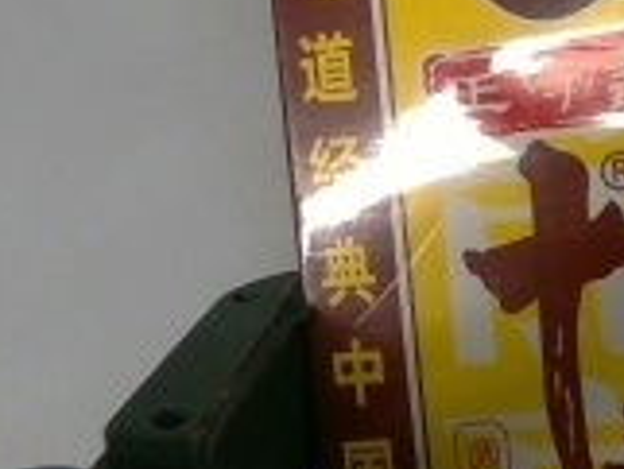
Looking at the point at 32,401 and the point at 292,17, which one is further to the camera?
the point at 32,401

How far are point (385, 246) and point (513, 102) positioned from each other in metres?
0.020

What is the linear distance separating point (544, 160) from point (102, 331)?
7.1 centimetres

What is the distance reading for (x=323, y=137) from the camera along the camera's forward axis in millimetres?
89

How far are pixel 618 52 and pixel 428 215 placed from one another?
0.026m

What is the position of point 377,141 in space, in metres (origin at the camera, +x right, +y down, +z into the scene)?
(0.007, -0.010, 0.089)

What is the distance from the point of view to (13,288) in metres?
0.131

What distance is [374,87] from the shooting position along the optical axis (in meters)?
0.090

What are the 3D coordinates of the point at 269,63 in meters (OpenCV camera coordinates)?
(-0.005, -0.023, 0.119)

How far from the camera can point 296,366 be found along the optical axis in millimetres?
81

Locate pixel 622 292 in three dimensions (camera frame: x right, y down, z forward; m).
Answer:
(0.032, 0.006, 0.082)

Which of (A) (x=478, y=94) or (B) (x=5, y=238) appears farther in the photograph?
(B) (x=5, y=238)

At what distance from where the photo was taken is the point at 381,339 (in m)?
0.081

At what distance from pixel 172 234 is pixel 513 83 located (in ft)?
0.189

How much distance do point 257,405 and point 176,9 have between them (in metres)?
0.068

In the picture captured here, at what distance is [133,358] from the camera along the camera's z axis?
12.6 cm

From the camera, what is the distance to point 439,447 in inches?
3.49

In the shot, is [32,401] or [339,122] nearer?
[339,122]

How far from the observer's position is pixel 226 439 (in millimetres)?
68

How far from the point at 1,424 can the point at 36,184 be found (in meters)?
0.035

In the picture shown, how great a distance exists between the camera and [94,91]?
127 millimetres
